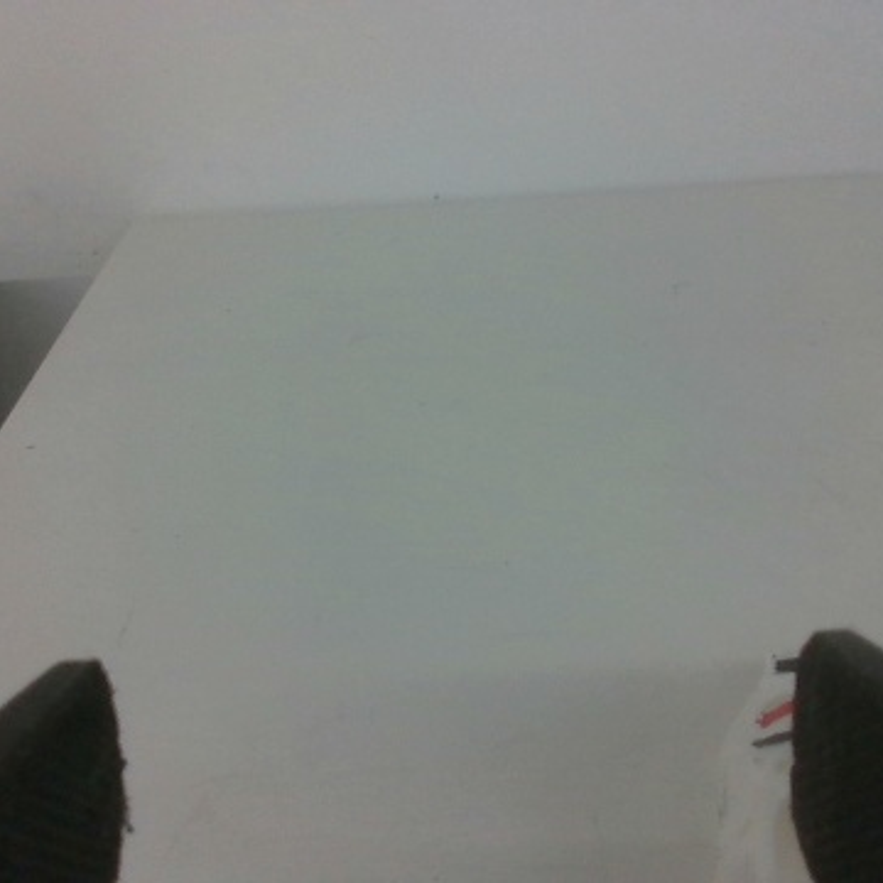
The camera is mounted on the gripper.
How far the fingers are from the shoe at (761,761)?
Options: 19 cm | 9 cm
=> 19 cm
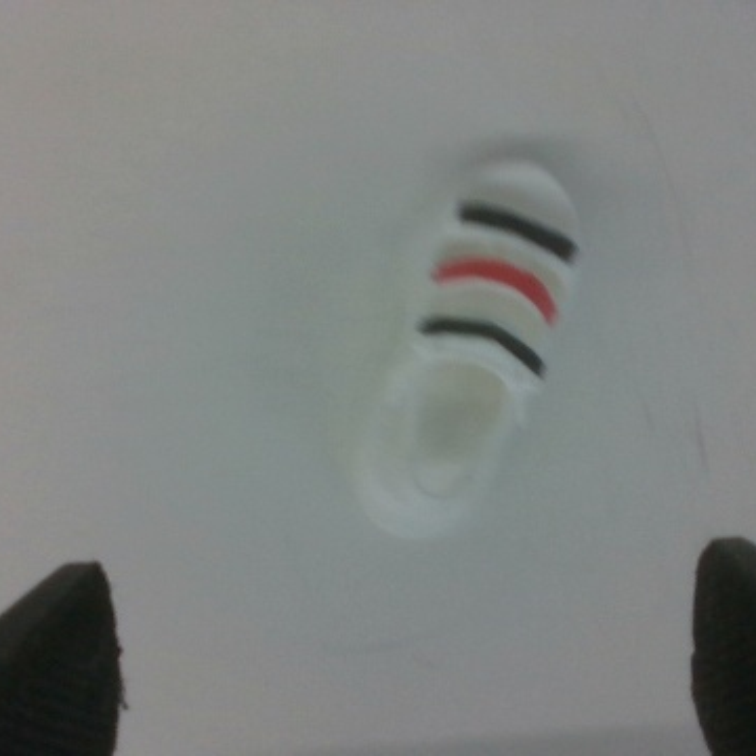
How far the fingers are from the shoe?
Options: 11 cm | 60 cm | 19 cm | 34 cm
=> 19 cm
